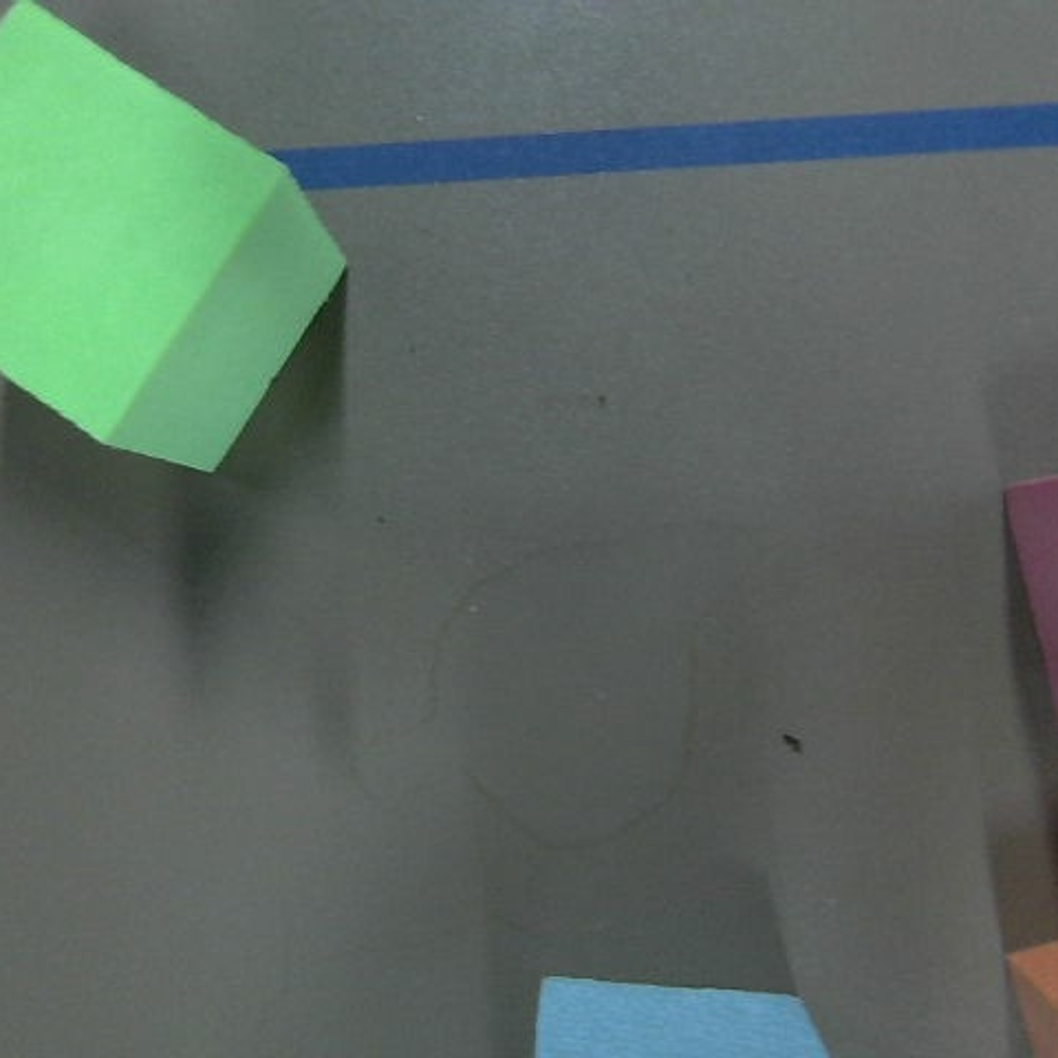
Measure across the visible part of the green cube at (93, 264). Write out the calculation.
Physical size ≈ 5.9 cm
Opposite edges: (16, 382), (194, 111)
Size in pixels = √((194 - 16)² + (382 - 111)²) = 324 px
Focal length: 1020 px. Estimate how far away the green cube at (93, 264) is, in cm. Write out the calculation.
Distance = focal length × physical size / size in pixels = 1020 × 5.9 / 324 = 18.6 cm
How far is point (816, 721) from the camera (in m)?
0.235
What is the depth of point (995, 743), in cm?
23.3
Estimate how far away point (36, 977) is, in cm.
24.0
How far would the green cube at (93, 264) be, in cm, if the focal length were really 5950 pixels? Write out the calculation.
Distance = focal length × physical size / size in pixels = 5950 × 5.9 / 324 = 108.3 cm
